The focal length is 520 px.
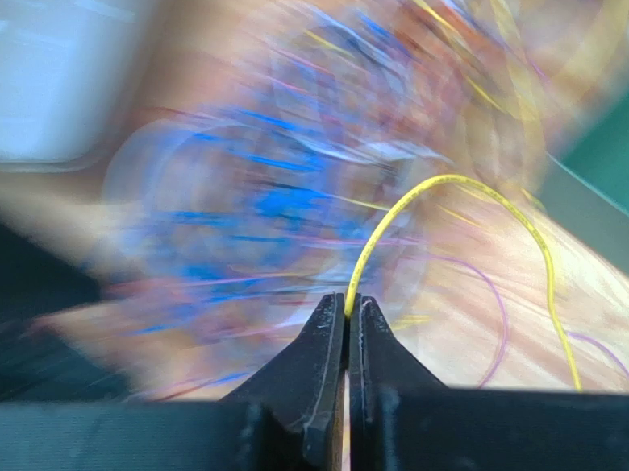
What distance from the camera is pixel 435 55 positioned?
0.300 meters

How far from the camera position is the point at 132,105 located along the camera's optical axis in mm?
293

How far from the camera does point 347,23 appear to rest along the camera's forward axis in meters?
0.332

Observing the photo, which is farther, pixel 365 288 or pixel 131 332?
pixel 131 332

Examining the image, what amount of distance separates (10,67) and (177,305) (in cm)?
21.6

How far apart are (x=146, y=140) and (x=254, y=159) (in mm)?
72

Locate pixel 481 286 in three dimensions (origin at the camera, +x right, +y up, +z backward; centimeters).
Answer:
(9.1, -2.7, -27.5)

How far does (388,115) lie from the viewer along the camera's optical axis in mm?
269

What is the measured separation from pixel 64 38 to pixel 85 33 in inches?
0.60

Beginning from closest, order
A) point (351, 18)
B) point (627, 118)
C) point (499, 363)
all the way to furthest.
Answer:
point (499, 363) < point (627, 118) < point (351, 18)

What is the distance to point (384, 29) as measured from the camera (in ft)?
1.012

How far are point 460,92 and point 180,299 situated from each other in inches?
7.97

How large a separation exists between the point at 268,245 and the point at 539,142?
16.4 cm

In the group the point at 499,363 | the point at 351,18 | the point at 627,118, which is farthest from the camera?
the point at 351,18

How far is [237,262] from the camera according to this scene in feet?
0.940

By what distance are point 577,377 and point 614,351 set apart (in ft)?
0.077

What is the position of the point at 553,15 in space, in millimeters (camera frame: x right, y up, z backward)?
(146, 134, -311)

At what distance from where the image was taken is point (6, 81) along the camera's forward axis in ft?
1.209

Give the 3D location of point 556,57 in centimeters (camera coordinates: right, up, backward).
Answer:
(14.4, 10.6, -30.3)

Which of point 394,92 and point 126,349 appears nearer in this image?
point 394,92

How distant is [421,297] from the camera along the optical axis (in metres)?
0.279

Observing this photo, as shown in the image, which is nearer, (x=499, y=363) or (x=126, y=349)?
(x=499, y=363)

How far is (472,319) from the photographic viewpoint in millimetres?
271
